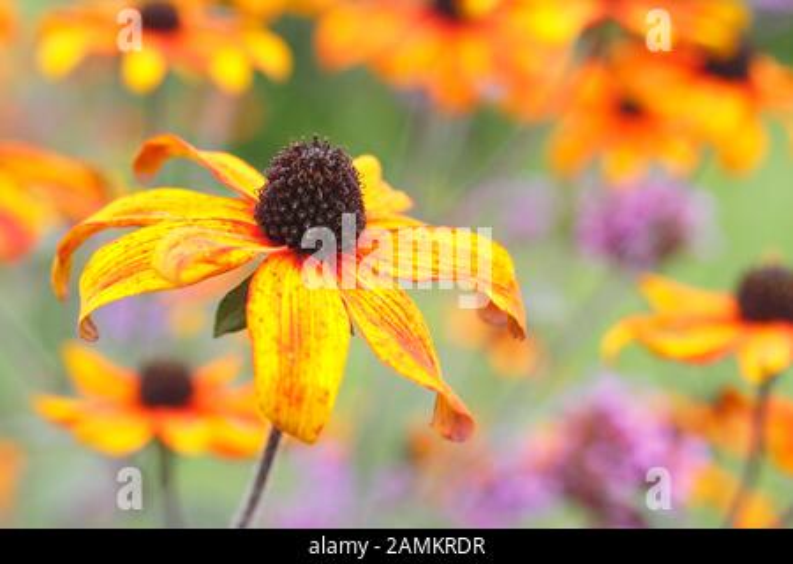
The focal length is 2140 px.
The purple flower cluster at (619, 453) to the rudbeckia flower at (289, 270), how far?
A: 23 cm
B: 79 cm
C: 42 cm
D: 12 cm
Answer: D
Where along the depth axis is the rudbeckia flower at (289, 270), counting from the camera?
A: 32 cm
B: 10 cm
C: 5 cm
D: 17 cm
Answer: A
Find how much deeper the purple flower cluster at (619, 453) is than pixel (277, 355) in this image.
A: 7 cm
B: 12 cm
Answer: B
